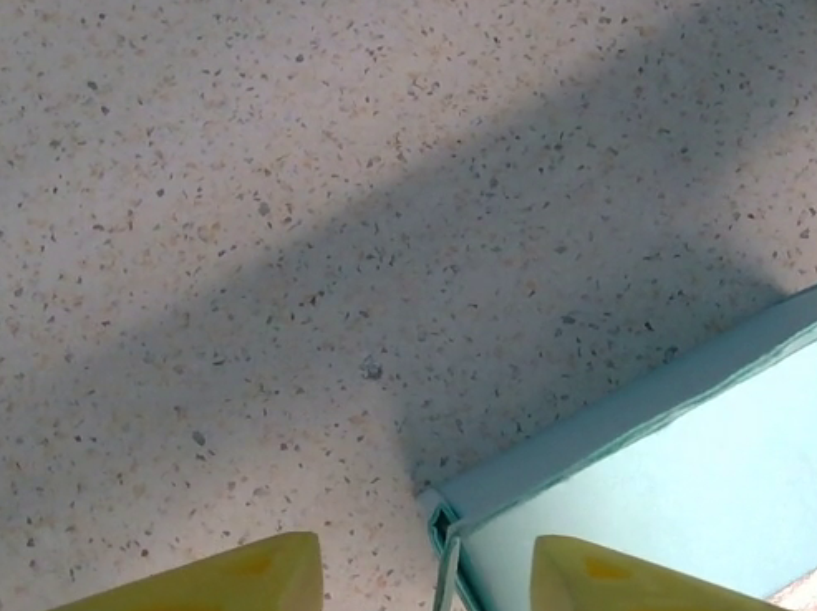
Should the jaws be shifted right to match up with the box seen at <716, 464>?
yes
